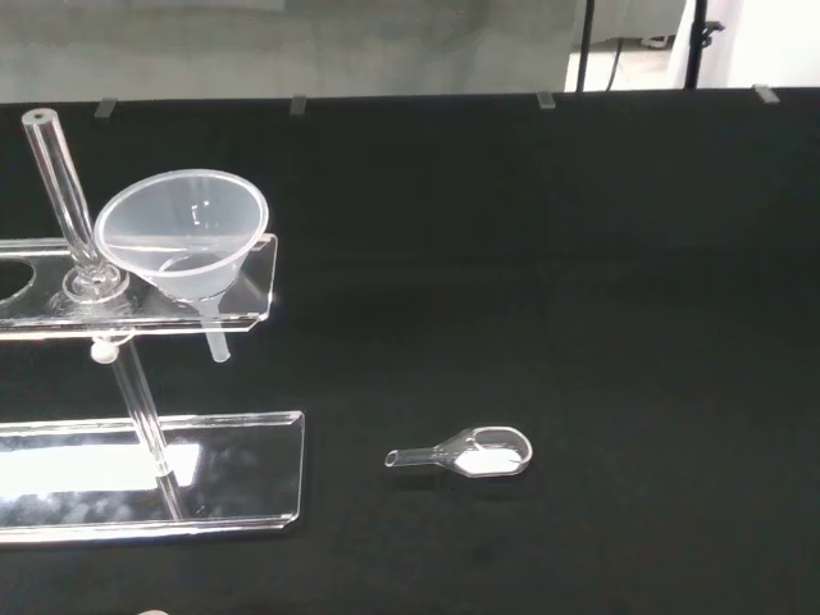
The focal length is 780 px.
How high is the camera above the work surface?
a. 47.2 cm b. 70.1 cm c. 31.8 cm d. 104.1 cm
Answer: a
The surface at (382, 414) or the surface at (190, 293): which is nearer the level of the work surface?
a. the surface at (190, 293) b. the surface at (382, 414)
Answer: b
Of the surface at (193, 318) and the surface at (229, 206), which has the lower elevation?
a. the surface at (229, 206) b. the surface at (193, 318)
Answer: b
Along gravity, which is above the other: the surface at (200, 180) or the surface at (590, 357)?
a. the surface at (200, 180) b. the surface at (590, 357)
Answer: a
